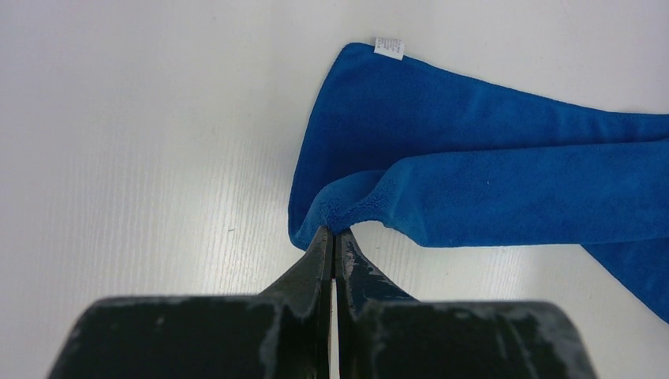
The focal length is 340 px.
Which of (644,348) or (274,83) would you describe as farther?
(644,348)

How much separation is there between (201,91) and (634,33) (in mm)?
395

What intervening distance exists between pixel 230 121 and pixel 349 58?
0.113m

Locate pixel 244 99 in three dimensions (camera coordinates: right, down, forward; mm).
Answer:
(-79, -76, 282)

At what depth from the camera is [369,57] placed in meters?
0.289

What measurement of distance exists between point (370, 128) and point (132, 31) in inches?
8.20

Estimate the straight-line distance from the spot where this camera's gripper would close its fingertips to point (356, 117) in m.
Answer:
0.164

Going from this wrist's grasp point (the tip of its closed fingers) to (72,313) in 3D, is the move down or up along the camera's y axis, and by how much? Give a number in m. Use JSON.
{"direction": "down", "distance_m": 0.082}

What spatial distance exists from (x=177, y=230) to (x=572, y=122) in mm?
362

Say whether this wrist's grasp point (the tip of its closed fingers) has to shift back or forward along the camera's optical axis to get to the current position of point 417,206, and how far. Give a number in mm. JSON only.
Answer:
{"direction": "forward", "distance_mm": 134}

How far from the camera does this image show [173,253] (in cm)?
28.2

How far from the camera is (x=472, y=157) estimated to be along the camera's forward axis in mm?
293

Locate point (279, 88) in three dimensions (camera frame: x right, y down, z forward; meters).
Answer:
(-0.050, -0.085, 0.285)

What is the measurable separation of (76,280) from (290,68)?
24.7cm

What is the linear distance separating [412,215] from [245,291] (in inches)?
6.08

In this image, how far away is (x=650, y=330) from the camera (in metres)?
0.328

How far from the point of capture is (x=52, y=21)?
265mm

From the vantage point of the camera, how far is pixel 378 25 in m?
0.291

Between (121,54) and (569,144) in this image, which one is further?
(569,144)

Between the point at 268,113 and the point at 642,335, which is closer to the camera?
the point at 268,113

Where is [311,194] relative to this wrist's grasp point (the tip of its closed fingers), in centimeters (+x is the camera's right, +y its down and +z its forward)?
(-2.2, -1.5, 13.7)

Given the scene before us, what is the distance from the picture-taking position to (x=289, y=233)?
0.288 meters

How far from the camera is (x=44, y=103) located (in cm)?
26.7

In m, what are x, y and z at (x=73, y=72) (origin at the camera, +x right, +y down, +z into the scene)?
(-0.212, -0.094, 0.268)

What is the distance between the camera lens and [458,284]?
0.307m
